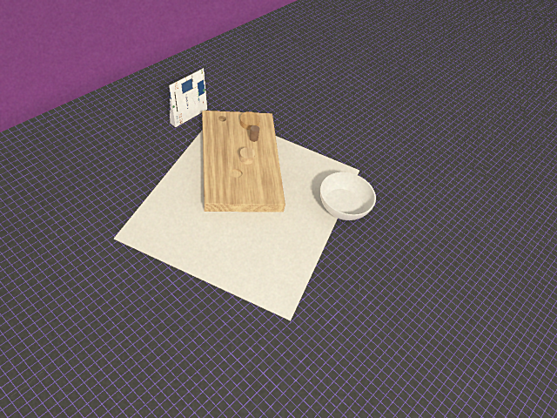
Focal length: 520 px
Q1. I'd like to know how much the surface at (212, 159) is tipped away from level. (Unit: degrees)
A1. 0

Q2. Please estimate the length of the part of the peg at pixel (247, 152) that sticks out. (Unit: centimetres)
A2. 1.3

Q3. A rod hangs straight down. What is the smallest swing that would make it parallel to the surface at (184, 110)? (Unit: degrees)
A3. 10

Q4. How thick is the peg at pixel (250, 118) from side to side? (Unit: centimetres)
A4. 3.1

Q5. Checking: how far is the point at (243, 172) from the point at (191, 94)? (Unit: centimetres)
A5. 16.2

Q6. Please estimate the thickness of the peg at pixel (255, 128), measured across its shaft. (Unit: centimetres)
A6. 1.4

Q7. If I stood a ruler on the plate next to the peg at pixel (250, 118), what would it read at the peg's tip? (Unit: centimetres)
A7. 1.0

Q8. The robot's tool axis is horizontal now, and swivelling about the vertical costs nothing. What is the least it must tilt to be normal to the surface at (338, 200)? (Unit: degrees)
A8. 90

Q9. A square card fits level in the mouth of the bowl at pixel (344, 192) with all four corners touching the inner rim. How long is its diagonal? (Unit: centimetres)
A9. 7.7

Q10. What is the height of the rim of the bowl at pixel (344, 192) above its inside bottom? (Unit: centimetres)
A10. 2.4

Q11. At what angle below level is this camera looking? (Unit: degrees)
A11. 50

